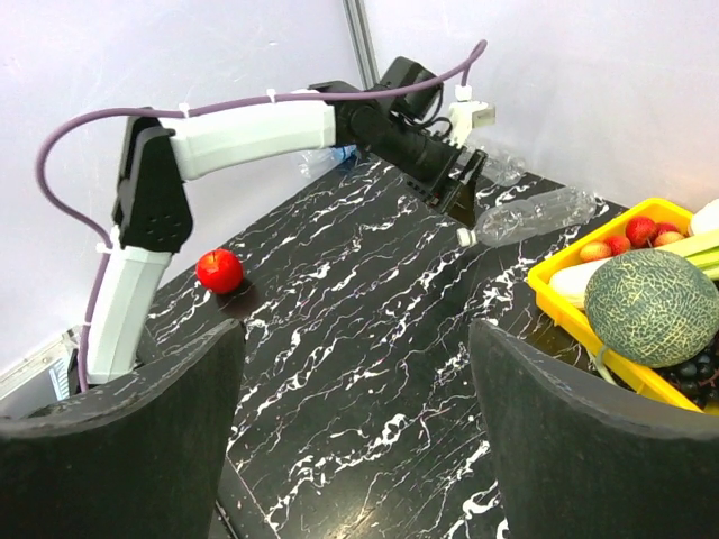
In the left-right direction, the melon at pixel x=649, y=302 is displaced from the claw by 0.27 m to the right.
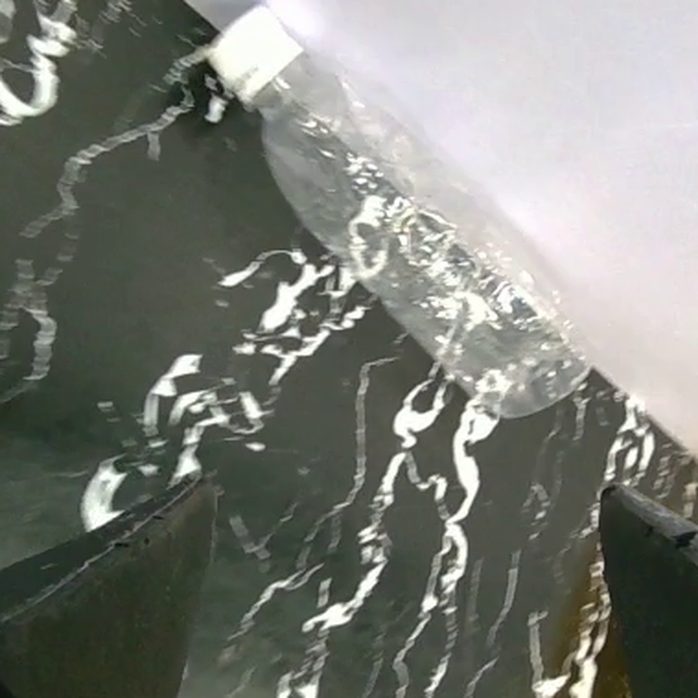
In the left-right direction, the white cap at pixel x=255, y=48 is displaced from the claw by 0.06 m to the left.
